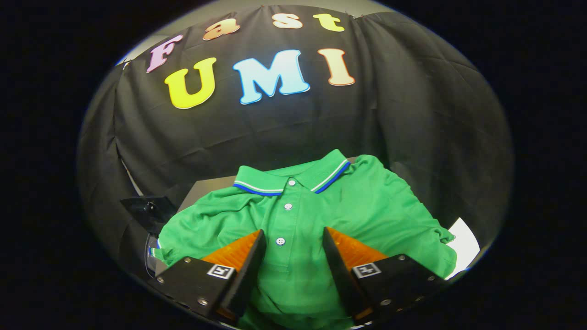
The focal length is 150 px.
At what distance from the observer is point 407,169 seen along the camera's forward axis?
0.65 meters

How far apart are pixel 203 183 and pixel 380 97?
0.90 meters

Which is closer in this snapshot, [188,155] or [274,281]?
[274,281]

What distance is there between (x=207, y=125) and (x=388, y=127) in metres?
0.96

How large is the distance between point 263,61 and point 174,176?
2.884ft

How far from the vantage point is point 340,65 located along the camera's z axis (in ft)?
1.89

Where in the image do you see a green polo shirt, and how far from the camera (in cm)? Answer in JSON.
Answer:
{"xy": [367, 206], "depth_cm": 16.0}

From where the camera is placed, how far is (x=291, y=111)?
69.1 centimetres

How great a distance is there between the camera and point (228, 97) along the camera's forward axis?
61.3 centimetres

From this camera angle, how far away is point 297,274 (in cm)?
9.9

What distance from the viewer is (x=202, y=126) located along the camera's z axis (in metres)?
0.64

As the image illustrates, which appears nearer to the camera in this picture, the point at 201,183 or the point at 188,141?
the point at 201,183

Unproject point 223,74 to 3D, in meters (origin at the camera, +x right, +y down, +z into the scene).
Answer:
(-0.374, -0.561, 0.539)

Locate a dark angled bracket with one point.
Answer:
(148,211)

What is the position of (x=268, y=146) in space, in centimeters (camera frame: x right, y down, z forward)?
(-15.3, -14.7, 77.2)

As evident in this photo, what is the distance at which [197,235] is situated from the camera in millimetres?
135

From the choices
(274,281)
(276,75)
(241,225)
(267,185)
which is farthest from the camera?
(276,75)

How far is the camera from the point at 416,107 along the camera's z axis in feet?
1.61

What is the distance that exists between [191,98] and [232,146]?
40.6 cm
